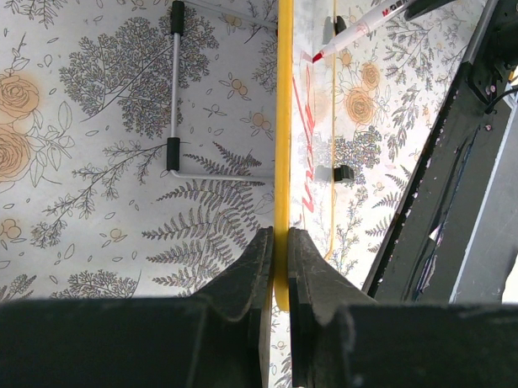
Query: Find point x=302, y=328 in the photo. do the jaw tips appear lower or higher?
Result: Higher.
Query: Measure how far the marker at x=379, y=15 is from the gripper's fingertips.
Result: About 13.6 centimetres.
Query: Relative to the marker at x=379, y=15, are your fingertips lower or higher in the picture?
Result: Lower.
